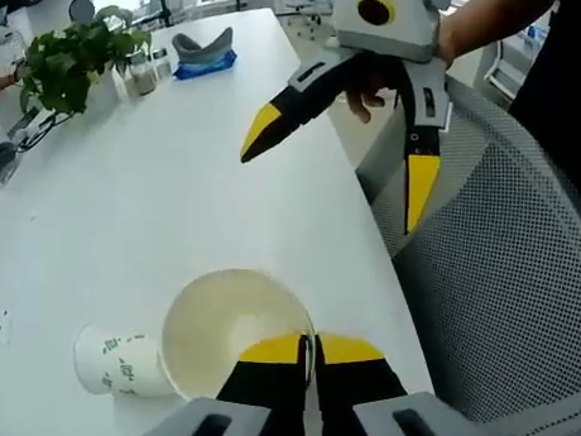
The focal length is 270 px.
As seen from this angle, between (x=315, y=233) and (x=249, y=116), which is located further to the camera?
(x=249, y=116)

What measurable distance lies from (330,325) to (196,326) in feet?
0.513

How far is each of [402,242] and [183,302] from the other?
27.8 centimetres

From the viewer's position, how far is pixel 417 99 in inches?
6.09

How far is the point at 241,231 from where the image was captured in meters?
0.308

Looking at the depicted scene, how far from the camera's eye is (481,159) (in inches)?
8.40

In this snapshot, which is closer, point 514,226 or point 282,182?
point 514,226

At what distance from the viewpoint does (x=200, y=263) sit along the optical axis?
0.285 meters

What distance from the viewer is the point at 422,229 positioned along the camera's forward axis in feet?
0.952

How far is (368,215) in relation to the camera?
1.025 feet

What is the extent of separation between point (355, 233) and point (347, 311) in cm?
9.3

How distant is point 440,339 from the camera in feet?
0.781

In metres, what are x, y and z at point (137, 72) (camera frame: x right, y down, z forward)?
(-0.422, -0.384, 0.558)

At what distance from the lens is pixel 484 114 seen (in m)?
0.198

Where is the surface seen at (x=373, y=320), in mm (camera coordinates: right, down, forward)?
(78, 99, 236)

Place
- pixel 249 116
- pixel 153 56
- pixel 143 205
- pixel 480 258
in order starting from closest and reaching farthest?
pixel 480 258 → pixel 143 205 → pixel 249 116 → pixel 153 56

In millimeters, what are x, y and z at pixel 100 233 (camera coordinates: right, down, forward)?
(-277, 24, 317)

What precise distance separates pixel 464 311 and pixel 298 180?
25.9cm

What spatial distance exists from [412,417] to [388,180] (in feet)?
1.056

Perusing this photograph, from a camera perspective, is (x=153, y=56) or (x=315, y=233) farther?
(x=153, y=56)

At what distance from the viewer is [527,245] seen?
16.6 centimetres

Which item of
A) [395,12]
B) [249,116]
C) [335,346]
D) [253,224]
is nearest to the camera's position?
[335,346]

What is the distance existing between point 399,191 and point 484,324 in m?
0.196
